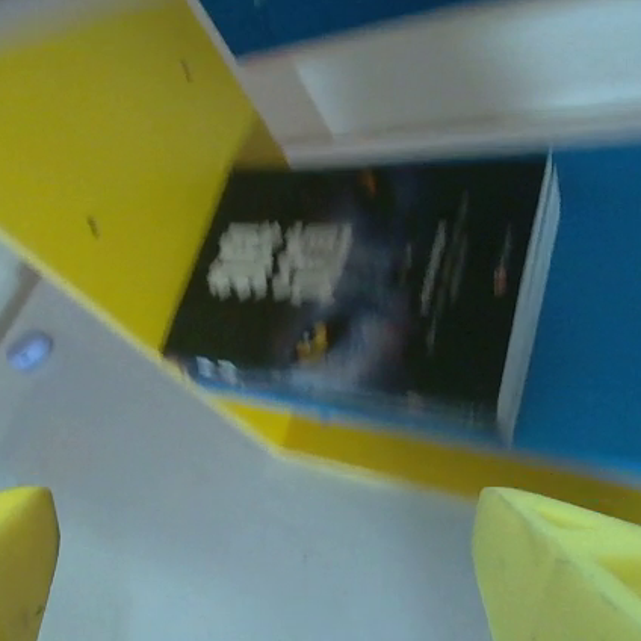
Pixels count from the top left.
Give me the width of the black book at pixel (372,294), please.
Looks like 6 in.
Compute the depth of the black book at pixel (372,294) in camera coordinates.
Looks like 13 in.
